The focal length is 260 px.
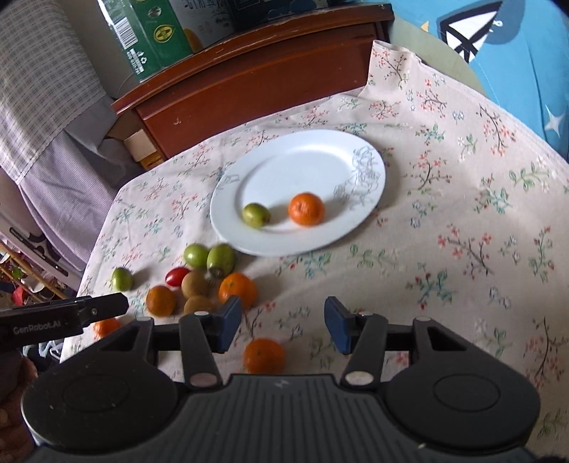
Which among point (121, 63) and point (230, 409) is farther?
point (121, 63)

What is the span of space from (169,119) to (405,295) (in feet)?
1.470

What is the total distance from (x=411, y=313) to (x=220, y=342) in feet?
0.476

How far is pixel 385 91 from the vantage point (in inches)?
13.90

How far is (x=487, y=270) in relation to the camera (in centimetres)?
16.8

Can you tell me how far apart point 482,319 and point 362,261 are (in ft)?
0.373

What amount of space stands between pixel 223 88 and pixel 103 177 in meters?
0.401

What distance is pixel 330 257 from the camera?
0.231 meters

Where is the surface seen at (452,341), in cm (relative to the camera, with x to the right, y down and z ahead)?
(5.4, 3.2, 6.7)

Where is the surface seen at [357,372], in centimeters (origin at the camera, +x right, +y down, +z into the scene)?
(2.0, 3.4, 6.0)

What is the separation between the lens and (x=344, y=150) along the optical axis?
1.004ft

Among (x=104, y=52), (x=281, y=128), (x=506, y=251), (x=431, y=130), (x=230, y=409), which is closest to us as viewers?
(x=230, y=409)

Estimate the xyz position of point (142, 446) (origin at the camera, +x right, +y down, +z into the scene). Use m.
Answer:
(-0.026, 0.038, 0.033)

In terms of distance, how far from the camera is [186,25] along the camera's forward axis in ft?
0.938

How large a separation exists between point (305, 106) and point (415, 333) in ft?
1.384

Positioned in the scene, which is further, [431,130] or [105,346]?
[431,130]

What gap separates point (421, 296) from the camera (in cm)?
18.0

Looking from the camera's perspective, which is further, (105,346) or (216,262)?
(216,262)

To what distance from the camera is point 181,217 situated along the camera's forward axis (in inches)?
13.70

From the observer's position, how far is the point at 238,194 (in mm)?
320

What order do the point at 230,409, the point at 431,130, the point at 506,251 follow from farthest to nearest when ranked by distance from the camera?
the point at 431,130 > the point at 506,251 > the point at 230,409

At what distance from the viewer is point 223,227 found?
0.923 feet

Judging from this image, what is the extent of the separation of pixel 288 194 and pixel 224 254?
10.3 cm
